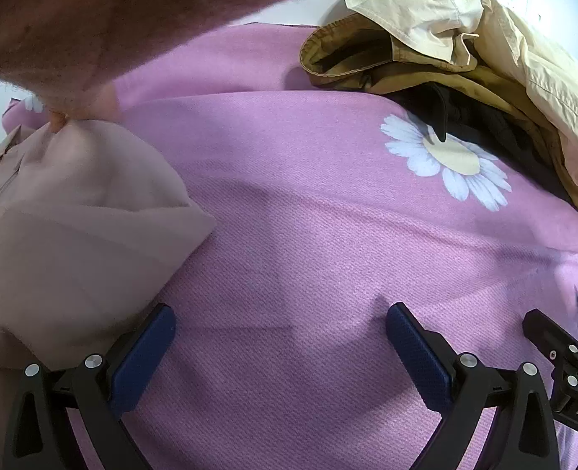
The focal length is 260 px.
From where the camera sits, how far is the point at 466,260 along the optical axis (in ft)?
0.427

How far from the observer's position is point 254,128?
199 millimetres

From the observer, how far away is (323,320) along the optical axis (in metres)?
0.111

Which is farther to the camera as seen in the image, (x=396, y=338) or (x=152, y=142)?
(x=152, y=142)

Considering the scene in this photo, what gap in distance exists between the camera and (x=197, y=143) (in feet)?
0.617

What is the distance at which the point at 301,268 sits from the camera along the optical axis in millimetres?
127

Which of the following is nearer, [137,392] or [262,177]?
[137,392]

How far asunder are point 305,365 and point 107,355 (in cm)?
7.9

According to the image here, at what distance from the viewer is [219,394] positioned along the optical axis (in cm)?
8.9

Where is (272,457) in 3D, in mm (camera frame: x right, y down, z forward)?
(-5, 88, 74)

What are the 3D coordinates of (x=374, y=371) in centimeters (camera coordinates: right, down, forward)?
(3.8, 5.9, 9.7)

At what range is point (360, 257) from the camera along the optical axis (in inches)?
5.18

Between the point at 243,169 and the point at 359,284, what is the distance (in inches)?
4.17

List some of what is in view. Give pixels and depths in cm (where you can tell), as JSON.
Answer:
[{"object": "dusty-pink garment", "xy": [70, 233]}, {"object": "pink bed cover", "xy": [301, 237], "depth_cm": 13.8}]

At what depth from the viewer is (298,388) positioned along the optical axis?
93 mm

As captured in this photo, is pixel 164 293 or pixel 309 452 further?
pixel 164 293

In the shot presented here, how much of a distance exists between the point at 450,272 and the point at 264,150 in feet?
0.491

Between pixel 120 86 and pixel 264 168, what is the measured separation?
0.281 meters
